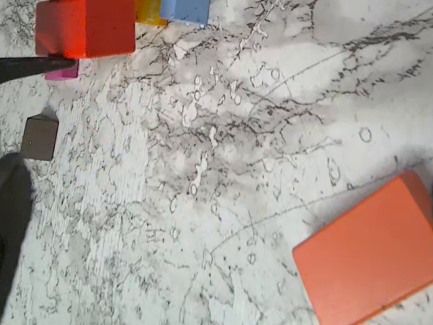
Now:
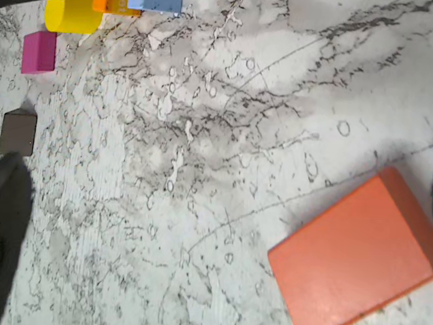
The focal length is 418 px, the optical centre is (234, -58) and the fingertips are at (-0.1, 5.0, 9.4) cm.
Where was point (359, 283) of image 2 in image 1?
[378, 280]
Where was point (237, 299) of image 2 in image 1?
[259, 298]
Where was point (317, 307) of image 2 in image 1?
[338, 304]
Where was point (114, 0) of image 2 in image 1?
[144, 10]
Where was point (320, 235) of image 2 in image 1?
[341, 235]
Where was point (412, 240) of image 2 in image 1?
[432, 239]
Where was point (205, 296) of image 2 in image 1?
[228, 296]
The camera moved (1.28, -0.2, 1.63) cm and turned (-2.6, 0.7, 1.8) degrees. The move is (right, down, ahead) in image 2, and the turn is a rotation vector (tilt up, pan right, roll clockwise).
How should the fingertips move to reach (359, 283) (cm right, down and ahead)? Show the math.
Same point in image 1: (378, 280)
Lens distortion: small
Corrected for the turn = (378, 280) rotated by (2.6, -0.7, -1.8) degrees = (377, 244)
Parallax in y = 244 − 283 = -39 px
Pixels from centre = 244 − (-58) = 302 px
Depth = (focal length × move down − pixels from centre × move ahead) ÷ parallax = (418 × (-0.2) − 302 × 1.63) ÷ (-39) = (-83.6 − 492.26) ÷ (-39) = -575.86 ÷ (-39) = 14.8 cm
Right of the camera ≈ 4.5 cm
Down from the camera ≈ 11.4 cm
From the fingertips = (right, down, depth) − fingertips = (4.5, 11.4, 14.8) − (-0.1, 5.0, 9.4) = (4.6, 6.4, 5.4) cm
Between the fingers? no
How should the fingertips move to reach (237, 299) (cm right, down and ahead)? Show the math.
Same point in image 1: (259, 298)
Lens distortion: small
Corrected for the turn = (259, 298) rotated by (2.6, -0.7, -1.8) degrees = (264, 265)
Parallax in y = 265 − 299 = -34 px
Pixels from centre = 265 − (-58) = 323 px
Depth = (focal length × move down − pixels from centre × move ahead) ÷ parallax = (418 × (-0.2) − 323 × 1.63) ÷ (-34) = (-83.6 − 526.49) ÷ (-34) = -610.09 ÷ (-34) = 17.9 cm
Right of the camera ≈ 0.1 cm
Down from the camera ≈ 14.4 cm
From the fingertips = (right, down, depth) − fingertips = (0.1, 14.4, 17.9) − (-0.1, 5.0, 9.4) = (0.2, 9.4, 8.5) cm
Between the fingers? no
